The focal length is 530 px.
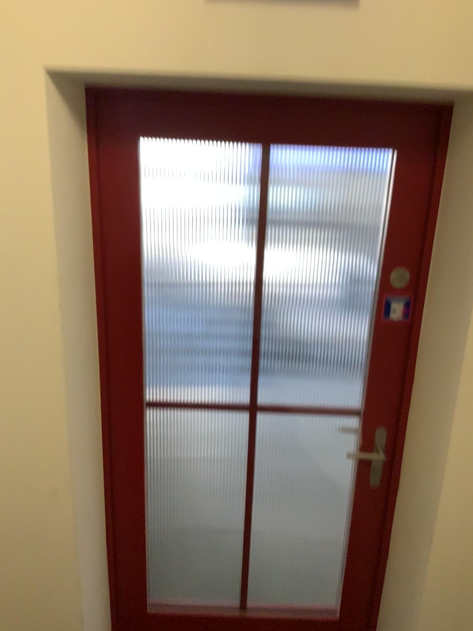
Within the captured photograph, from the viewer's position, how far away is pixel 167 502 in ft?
10.00

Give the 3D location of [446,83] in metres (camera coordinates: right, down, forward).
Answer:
(0.47, -0.51, 1.19)

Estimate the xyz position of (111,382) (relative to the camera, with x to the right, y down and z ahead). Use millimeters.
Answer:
(-420, 227, 1759)

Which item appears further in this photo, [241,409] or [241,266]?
[241,409]

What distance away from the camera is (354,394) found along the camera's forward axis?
9.54 feet

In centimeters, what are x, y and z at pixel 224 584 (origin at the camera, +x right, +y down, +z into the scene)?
(-6, 127, 250)

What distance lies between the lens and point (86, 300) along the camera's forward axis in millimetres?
1578

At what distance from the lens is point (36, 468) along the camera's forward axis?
148cm

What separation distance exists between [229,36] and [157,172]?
53cm

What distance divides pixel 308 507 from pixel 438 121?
2096mm

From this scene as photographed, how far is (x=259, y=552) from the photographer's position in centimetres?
266

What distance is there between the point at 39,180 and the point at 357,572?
1.75 metres

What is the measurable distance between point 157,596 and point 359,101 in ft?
7.35

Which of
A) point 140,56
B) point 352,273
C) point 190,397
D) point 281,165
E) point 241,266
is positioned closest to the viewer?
point 140,56

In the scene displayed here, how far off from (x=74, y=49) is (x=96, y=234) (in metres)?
0.57

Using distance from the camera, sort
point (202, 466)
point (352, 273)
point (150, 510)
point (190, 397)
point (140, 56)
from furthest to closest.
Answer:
point (202, 466) → point (150, 510) → point (352, 273) → point (190, 397) → point (140, 56)

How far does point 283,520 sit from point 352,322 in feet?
3.68

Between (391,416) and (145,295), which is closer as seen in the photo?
(145,295)

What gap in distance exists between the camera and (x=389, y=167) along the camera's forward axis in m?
1.57

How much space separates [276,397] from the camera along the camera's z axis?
2.83 meters

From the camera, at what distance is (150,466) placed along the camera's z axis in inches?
131

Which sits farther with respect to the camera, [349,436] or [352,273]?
[352,273]

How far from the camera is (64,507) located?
1.51 m
